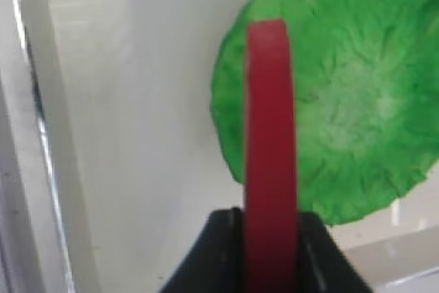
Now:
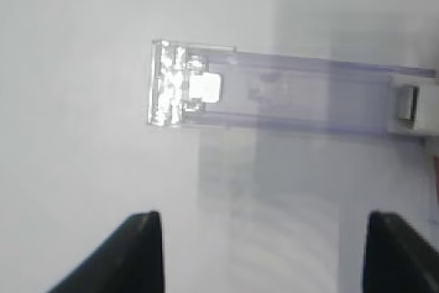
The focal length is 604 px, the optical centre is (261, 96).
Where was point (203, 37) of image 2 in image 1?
out of view
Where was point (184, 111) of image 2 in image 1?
out of view
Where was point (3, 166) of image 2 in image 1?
out of view
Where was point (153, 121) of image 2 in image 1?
out of view
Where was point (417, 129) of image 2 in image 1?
out of view
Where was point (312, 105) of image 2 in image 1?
out of view
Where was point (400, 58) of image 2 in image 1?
out of view
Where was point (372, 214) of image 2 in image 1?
on the gripper
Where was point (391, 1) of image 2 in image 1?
out of view
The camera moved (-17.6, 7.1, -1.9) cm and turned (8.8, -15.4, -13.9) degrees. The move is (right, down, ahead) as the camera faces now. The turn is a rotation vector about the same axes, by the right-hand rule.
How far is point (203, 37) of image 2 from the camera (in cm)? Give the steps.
Same point in image 1: out of view, so can't triangulate
Estimated depth ~ 27.2 cm
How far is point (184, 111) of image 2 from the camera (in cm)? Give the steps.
Same point in image 1: out of view, so can't triangulate
Estimated depth ~ 27.4 cm
